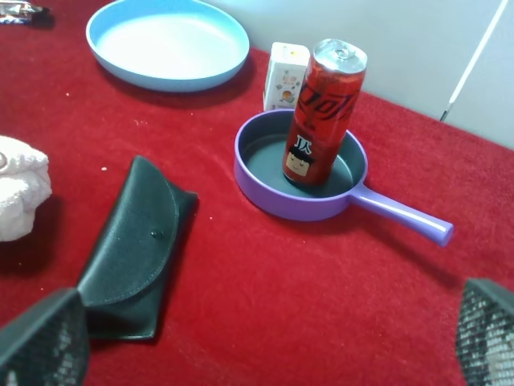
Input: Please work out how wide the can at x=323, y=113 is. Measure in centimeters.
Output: 5.2 centimeters
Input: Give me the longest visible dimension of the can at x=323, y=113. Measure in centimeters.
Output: 15.8 centimeters
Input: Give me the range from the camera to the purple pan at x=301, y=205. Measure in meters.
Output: 0.480 meters
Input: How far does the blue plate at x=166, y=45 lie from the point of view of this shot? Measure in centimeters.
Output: 68.3 centimeters
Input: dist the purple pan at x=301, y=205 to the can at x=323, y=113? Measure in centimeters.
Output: 9.1 centimeters
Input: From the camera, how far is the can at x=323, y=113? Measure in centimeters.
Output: 45.2 centimeters
